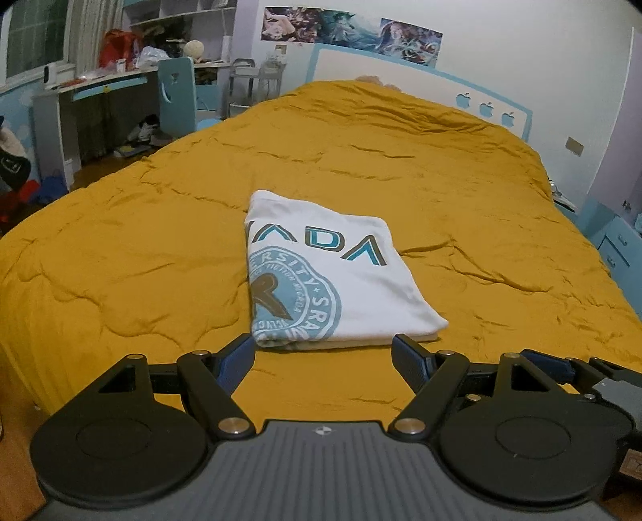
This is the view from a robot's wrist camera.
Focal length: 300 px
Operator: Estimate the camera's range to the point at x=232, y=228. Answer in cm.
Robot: 51 cm.
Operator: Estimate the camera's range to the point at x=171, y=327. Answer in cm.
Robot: 33 cm.
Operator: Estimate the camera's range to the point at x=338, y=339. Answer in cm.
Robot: 33 cm.
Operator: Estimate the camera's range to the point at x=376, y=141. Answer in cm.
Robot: 124 cm.
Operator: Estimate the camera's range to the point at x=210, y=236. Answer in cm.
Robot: 48 cm.
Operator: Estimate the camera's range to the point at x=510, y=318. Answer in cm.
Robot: 45 cm.
